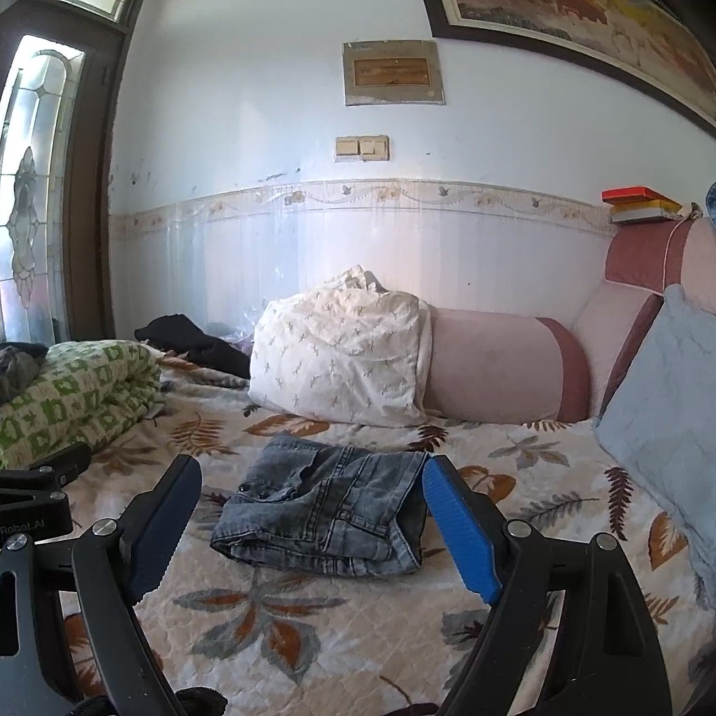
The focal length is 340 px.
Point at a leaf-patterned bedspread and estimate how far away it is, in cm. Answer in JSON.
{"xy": [287, 645], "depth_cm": 22.6}
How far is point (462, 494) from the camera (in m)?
0.094
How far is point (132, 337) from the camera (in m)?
1.344
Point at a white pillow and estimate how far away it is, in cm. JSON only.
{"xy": [333, 354], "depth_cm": 67.9}
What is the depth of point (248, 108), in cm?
92.7
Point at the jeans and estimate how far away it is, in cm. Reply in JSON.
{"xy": [318, 508], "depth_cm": 33.3}
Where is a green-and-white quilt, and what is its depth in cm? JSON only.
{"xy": [91, 389], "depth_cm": 48.9}
